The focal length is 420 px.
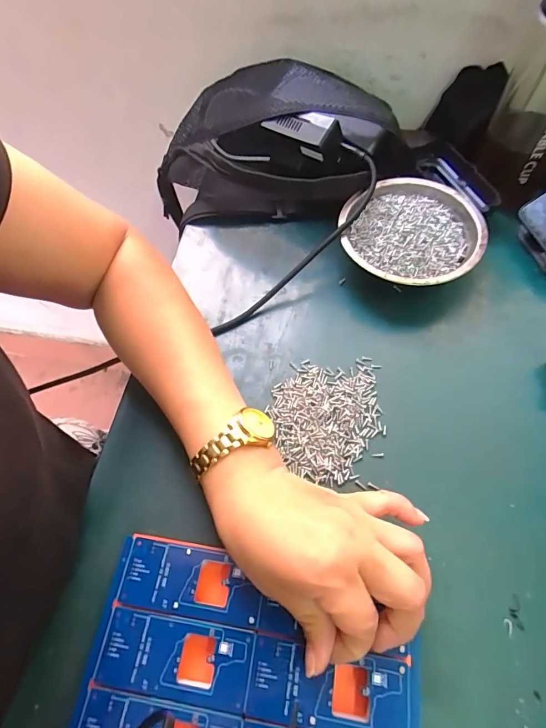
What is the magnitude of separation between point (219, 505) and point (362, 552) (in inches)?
3.28

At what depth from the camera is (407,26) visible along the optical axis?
0.41 metres

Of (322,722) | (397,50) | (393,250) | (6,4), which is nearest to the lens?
(322,722)

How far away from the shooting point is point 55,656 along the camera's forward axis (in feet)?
0.86

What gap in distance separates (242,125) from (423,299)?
25.1 centimetres

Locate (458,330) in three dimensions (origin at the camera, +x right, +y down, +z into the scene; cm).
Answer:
(16.2, -2.9, 36.3)

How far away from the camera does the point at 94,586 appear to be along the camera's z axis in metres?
0.28

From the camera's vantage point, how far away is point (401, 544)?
0.23 m

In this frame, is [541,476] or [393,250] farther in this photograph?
[393,250]

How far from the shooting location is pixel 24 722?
24.7 centimetres

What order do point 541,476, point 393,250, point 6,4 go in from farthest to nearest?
1. point 6,4
2. point 393,250
3. point 541,476

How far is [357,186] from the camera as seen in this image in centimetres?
40.4

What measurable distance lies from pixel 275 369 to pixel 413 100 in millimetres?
355

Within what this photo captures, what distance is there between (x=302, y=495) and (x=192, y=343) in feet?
0.43

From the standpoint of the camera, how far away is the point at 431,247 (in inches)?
14.29

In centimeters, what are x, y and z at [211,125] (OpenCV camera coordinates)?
(-6.6, -25.5, 44.6)

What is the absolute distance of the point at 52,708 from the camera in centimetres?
25.2

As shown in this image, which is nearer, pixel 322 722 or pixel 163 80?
pixel 322 722

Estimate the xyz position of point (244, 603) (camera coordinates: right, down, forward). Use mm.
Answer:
(-18, 147, 256)

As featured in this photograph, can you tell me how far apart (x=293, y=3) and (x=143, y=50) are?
210mm

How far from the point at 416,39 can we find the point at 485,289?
26.8 cm

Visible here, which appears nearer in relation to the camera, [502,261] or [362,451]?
[362,451]

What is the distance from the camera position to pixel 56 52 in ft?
1.80
